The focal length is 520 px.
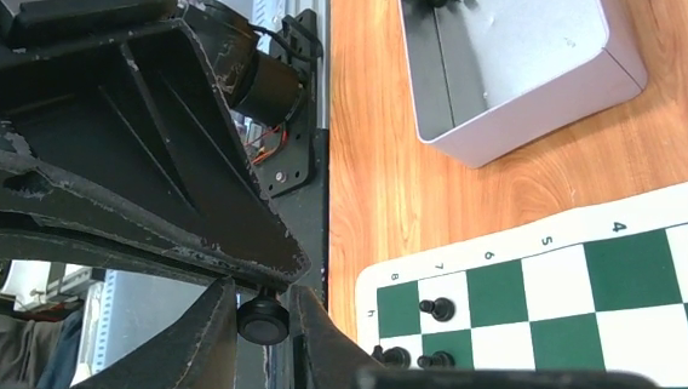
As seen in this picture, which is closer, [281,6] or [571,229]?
[571,229]

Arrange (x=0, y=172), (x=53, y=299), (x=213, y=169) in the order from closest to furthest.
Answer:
(x=0, y=172) → (x=213, y=169) → (x=53, y=299)

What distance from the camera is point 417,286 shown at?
36.3 centimetres

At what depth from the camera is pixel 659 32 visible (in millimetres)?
304

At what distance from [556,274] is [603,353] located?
1.87 inches

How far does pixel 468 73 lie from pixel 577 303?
180 mm

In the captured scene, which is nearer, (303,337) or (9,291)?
(303,337)

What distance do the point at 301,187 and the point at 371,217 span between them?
0.324ft

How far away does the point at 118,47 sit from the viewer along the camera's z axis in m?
0.126

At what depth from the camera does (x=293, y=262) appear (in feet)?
0.497

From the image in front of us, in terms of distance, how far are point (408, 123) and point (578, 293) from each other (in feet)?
0.605

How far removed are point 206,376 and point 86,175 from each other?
0.059 m

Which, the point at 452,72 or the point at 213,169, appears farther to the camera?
the point at 452,72

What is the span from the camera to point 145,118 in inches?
5.20

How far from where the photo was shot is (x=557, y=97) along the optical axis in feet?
0.967

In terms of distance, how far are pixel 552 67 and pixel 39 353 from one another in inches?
45.60

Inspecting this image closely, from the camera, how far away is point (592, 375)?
1.39 inches

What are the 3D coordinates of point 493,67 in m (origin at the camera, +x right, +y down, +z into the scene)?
(0.100, -0.086, 0.375)

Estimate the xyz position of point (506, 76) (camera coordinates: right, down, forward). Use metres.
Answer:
(0.106, -0.077, 0.364)

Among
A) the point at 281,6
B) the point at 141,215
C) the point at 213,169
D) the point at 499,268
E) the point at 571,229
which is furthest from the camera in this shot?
the point at 281,6

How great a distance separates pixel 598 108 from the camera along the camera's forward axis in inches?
12.09

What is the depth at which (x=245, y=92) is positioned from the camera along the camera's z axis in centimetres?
47.6

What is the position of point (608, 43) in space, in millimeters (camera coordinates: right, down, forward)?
(125, -72, 269)
